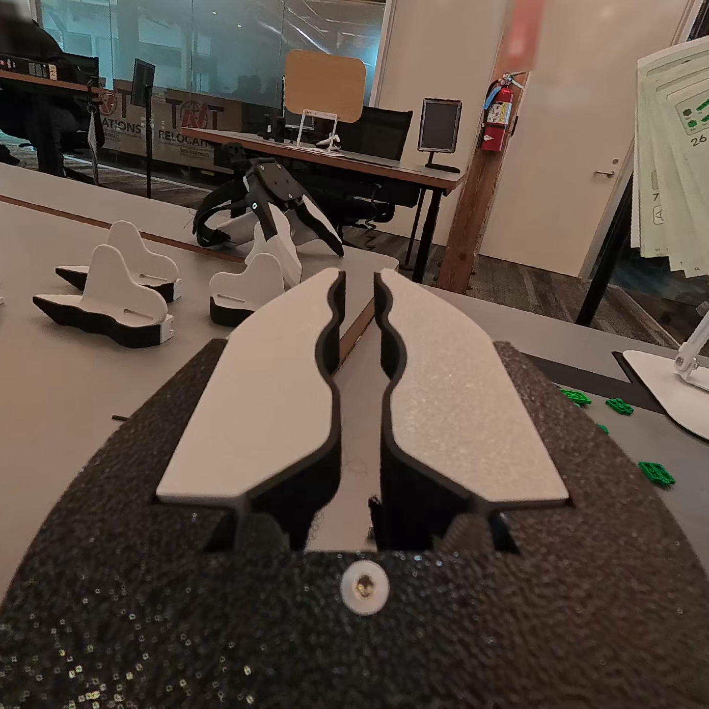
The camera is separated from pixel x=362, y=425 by 11.5 in.
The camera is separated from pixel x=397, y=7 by 117.9 in.
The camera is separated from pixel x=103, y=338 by 10.9 in.
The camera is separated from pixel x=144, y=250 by 12.6 in.
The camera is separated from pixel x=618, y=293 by 132.0 in.
